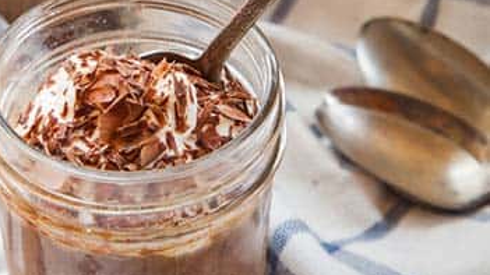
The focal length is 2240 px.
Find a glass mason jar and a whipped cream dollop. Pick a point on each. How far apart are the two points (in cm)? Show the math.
Glass mason jar: pixel (134, 235), depth: about 52.5 cm
Whipped cream dollop: pixel (133, 113), depth: about 53.4 cm
Gap across the image: about 2.8 cm
Depth gap = 53.4 - 52.5 = 0.9 cm
Total distance = sqrt(gap across the image^2 + depth gap^2) = sqrt(2.8^2 + 0.9^2) = 2.9 cm
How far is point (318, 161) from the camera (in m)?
0.637
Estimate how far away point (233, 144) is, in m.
0.524
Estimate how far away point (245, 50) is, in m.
0.563
